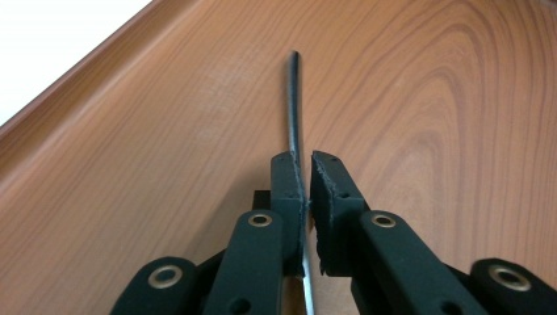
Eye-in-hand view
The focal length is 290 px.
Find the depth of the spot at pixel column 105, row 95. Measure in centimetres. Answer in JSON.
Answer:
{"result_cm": 12.2}
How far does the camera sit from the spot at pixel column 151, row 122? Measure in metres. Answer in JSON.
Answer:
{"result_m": 0.120}
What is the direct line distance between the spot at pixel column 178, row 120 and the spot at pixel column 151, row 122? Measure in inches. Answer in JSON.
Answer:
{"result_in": 0.4}
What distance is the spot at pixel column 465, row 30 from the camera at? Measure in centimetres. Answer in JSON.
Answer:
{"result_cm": 18.0}
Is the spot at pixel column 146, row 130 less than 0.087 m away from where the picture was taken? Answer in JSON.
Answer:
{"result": false}
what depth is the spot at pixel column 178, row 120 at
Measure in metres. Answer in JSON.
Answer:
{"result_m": 0.123}
